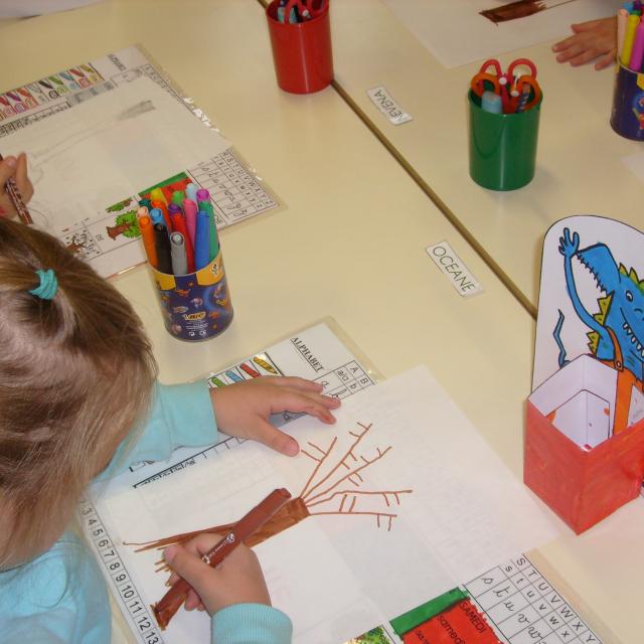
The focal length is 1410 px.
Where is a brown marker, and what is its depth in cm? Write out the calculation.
Pixel: (221, 551)
Opposite edges: (156, 617), (285, 489)
Size in pixels = sqrt((285 - 156)**2 + (617 - 489)**2) = 182 px
Actual size ~ 13.7 cm
Depth = focal length * actual size / size in pixels = 1410 * 13.7 / 182 = 106.1 cm
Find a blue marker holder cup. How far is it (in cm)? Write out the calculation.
Pixel: (195, 302)
Opposite edges: (178, 338), (219, 251)
Size in pixels = sqrt((219 - 178)**2 + (338 - 251)**2) = 96 px
Actual size ~ 8.2 cm
Depth = focal length * actual size / size in pixels = 1410 * 8.2 / 96 = 120.4 cm
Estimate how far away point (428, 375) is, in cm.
117.4
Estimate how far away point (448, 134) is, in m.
1.383
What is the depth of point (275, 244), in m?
1.301
